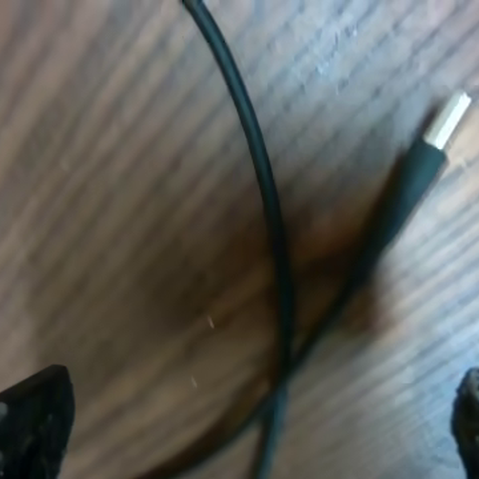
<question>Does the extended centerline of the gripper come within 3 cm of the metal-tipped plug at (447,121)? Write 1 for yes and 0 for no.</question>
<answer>0</answer>
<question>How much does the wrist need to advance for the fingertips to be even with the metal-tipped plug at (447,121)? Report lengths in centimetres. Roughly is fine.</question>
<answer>4 cm</answer>
